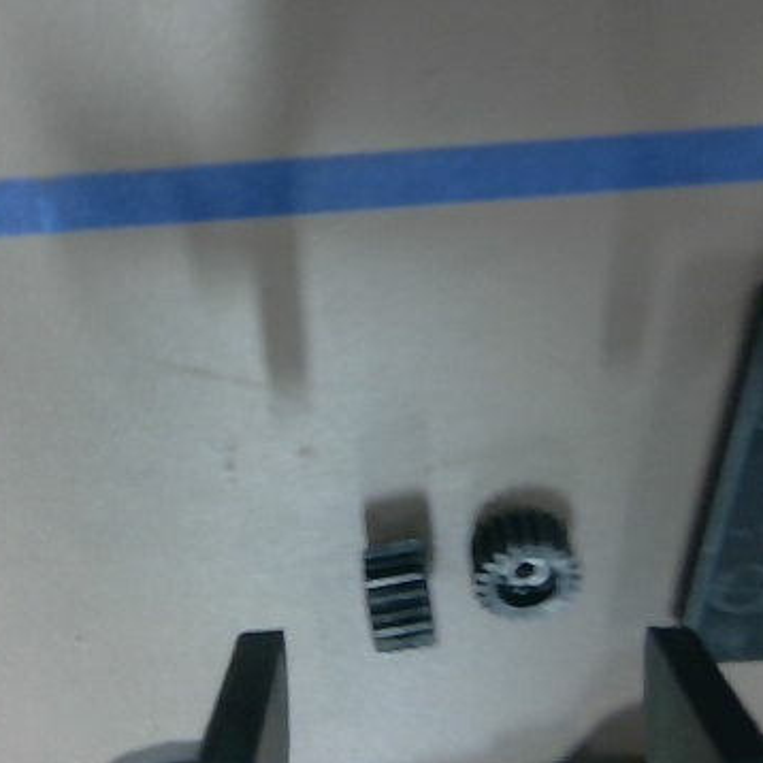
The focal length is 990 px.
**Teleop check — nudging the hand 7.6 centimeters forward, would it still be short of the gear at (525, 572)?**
nope

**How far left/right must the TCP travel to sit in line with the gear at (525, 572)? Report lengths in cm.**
right: 1.6

